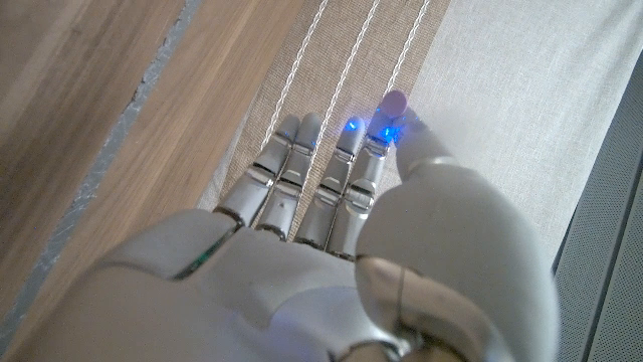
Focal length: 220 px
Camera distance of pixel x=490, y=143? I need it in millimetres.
Roughly 539 mm.
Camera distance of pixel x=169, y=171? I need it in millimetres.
Roughly 318 mm.
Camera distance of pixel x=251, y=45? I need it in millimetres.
Roughly 376 mm.
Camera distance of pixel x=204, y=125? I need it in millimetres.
Roughly 348 mm.
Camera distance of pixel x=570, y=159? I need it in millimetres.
Roughly 555 mm.
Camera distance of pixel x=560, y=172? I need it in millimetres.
Roughly 553 mm.
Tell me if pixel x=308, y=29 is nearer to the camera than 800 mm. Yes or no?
yes
